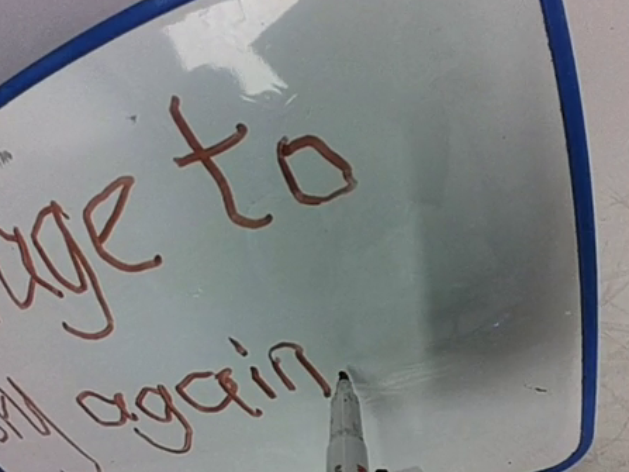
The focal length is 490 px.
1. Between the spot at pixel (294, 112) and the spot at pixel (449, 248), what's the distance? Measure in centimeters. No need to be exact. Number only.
6
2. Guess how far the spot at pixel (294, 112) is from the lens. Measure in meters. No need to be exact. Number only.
0.12
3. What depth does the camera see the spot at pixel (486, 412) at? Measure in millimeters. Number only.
155
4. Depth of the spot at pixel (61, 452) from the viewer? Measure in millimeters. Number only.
192
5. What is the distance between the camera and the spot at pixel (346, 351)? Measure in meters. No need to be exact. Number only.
0.15
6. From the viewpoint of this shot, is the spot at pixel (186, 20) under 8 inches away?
Yes.
